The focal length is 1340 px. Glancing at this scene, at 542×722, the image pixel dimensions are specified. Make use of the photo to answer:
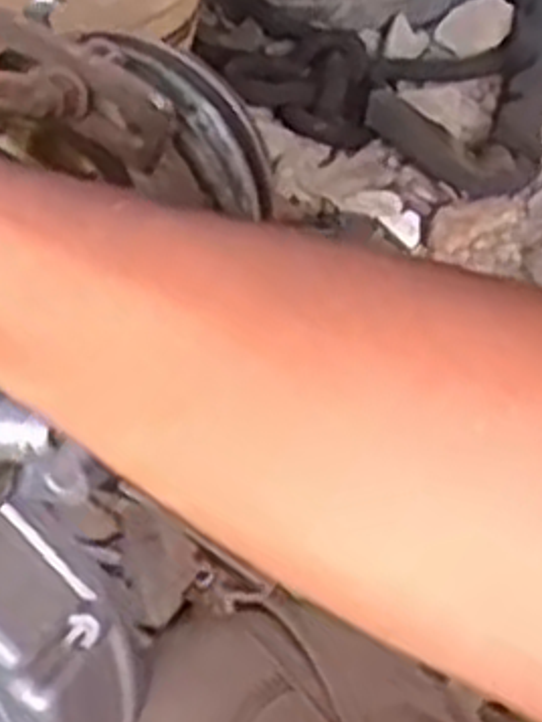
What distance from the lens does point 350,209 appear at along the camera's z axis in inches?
50.11

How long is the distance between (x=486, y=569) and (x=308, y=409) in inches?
1.86

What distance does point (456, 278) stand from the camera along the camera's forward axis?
285 mm

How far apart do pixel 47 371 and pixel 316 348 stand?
0.241 ft

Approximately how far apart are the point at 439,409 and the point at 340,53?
1.098 meters

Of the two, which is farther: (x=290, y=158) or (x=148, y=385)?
(x=290, y=158)

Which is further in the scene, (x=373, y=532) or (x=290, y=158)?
(x=290, y=158)

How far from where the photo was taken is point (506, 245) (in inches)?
49.36

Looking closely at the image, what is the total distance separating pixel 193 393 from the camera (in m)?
0.291

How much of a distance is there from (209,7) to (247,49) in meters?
0.071

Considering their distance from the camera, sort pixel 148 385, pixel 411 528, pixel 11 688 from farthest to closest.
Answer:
1. pixel 11 688
2. pixel 148 385
3. pixel 411 528

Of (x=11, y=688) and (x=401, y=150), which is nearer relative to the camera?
(x=11, y=688)

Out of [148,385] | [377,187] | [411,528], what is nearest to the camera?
[411,528]

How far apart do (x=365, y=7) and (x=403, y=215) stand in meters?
0.310

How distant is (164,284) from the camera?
292mm

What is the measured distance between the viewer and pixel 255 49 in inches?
56.48

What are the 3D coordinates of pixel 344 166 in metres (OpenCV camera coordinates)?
(0.073, -0.192, 1.313)

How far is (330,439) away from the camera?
275 mm

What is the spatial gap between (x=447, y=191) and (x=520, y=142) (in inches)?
5.23

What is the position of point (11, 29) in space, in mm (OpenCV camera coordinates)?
(-91, -115, 460)

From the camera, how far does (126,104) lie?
18.10 inches

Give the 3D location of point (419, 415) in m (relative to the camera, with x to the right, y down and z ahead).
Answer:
(0.029, 0.011, 0.265)

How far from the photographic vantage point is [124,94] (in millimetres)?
456
